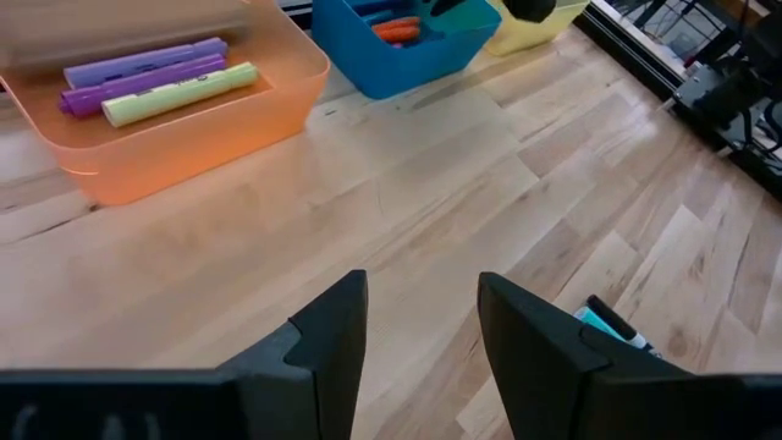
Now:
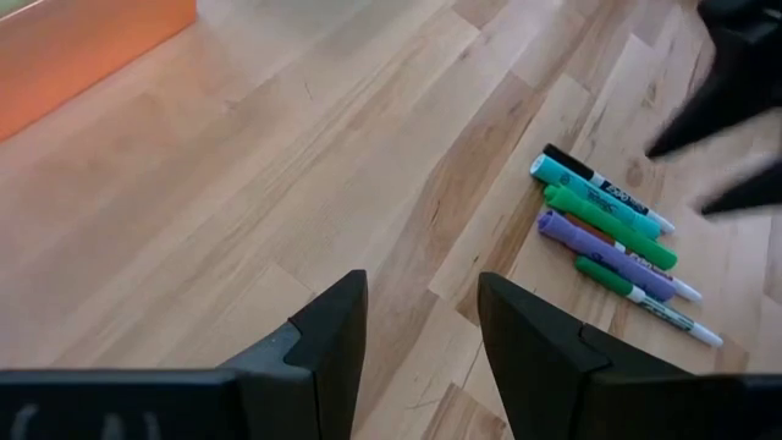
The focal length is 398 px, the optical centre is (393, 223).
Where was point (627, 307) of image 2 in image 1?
out of view
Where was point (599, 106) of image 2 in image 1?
[645, 267]
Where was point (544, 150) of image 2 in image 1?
[588, 301]
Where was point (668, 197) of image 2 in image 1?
hidden
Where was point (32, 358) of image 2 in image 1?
hidden
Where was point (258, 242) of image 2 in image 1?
hidden
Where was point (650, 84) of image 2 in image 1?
[698, 255]
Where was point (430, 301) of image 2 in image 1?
[456, 434]
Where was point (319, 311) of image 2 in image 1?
on the gripper
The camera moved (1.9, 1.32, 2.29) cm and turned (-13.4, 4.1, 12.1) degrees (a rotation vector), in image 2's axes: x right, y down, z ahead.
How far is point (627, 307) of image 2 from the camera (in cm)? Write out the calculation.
In image 1: out of view, so can't triangulate
Estimated depth ~ 30.6 cm
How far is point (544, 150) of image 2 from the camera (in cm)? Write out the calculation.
In image 1: (588, 301)
Lens distortion: small
Corrected for the turn = (588, 301) rotated by (13.4, -4.1, -12.1) degrees = (555, 169)
Disparity in y = 169 - 150 = 19 px
Pixels from centre = 169 - 223 = -54 px
Depth = (focal length * move down - pixels from centre * move ahead) / disparity = (398 * 1.32 - (-54) * 2.29) / 19 = (525.36 - (-123.66)) / 19 = 649.02 / 19 = 34.2 cm
